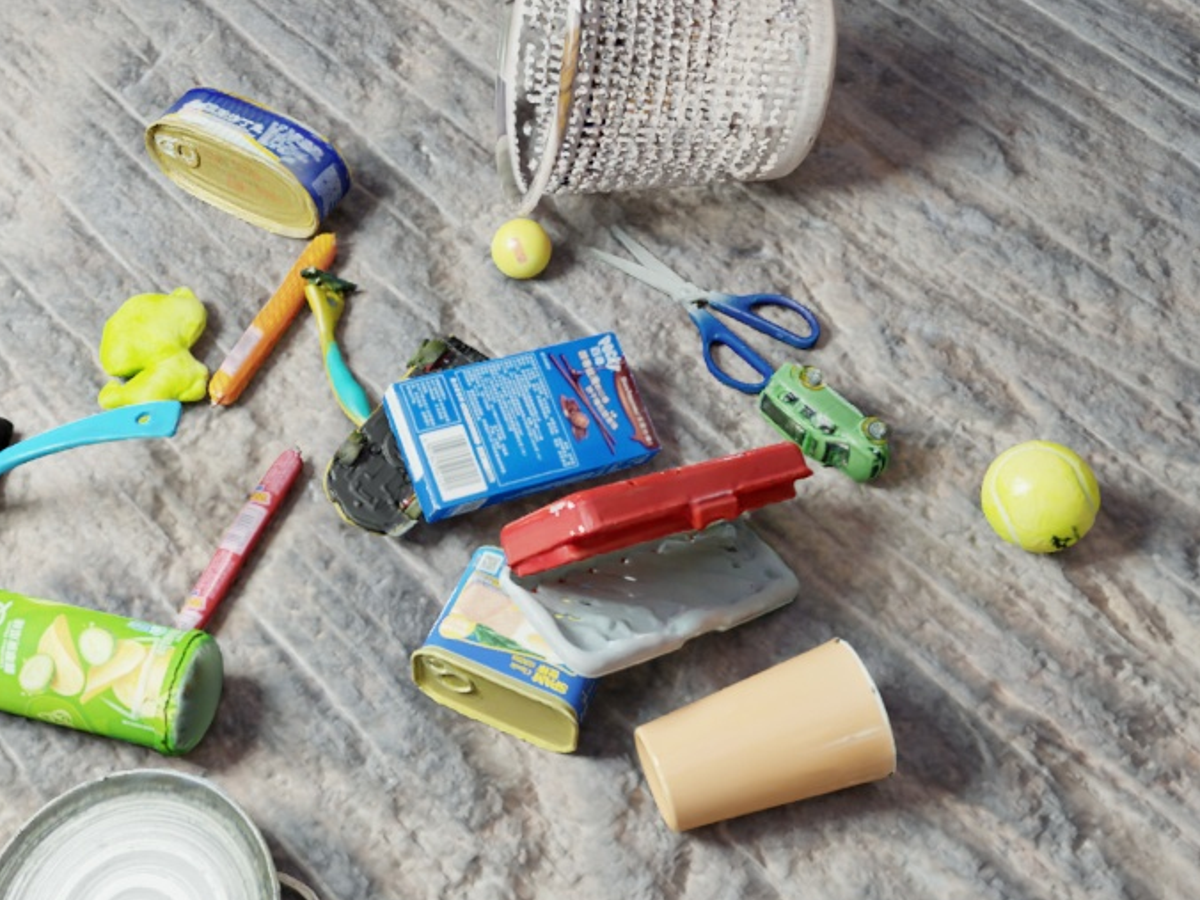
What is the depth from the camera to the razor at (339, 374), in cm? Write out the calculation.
Edge pixels: (318, 268), (361, 425)
Actual span across the line of sight: about 10.7 cm
Span in pixels = sqrt((361 - 318)^2 + (425 - 268)^2) = 163 px
Focal length: about 1630 px
Distance = focal length * actual span / span in pixels = 1630 * 10.7 / 163 = 107.0 cm
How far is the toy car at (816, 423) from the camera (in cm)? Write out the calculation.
Edge pixels: (770, 378), (884, 469)
Actual span across the line of sight: about 9.0 cm
Span in pixels = sqrt((884 - 770)^2 + (469 - 378)^2) = 146 px
Distance = focal length * actual span / span in pixels = 1630 * 9.0 / 146 = 100.5 cm
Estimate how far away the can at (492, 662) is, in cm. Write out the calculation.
Edge pixels: (416, 650), (577, 748)
Actual span across the line of sight: about 10.7 cm
Span in pixels = sqrt((577 - 416)^2 + (748 - 650)^2) = 188 px
Distance = focal length * actual span / span in pixels = 1630 * 10.7 / 188 = 92.8 cm
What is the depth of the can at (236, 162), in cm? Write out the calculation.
Edge pixels: (157, 119), (338, 205)
Actual span across the line of sight: about 14.1 cm
Span in pixels = sqrt((338 - 157)^2 + (205 - 119)^2) = 200 px
Distance = focal length * actual span / span in pixels = 1630 * 14.1 / 200 = 114.9 cm
